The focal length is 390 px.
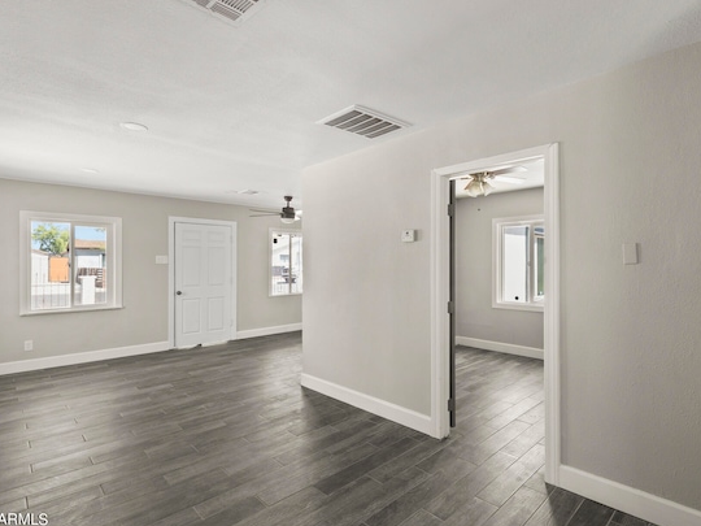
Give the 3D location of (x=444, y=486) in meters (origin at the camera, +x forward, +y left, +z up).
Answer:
(2.46, -0.61, -1.44)

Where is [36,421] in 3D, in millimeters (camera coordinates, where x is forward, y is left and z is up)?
(3740, 2878, -1463)

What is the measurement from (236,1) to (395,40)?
767mm

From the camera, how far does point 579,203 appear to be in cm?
232

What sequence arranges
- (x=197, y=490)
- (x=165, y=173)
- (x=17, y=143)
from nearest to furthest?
(x=197, y=490) < (x=17, y=143) < (x=165, y=173)

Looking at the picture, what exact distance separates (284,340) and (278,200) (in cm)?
261

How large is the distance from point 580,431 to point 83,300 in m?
6.55

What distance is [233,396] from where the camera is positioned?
14.1 ft

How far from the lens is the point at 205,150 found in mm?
3999

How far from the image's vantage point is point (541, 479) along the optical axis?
8.14 feet

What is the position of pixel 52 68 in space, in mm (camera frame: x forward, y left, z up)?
(2374, 1723, 1131)

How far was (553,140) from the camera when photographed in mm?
2445

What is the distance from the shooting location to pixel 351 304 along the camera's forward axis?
398 cm

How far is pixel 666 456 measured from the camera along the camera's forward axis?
1986mm

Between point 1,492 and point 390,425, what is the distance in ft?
8.82

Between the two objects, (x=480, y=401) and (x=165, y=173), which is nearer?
(x=480, y=401)

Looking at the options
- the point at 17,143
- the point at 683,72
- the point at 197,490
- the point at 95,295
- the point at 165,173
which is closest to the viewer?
the point at 683,72

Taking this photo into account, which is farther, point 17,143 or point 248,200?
point 248,200

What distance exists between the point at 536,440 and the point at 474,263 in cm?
385

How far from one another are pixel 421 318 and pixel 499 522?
1551 millimetres

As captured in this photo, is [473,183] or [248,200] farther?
[248,200]

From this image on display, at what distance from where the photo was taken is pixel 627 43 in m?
1.93

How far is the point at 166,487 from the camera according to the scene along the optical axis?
257 cm
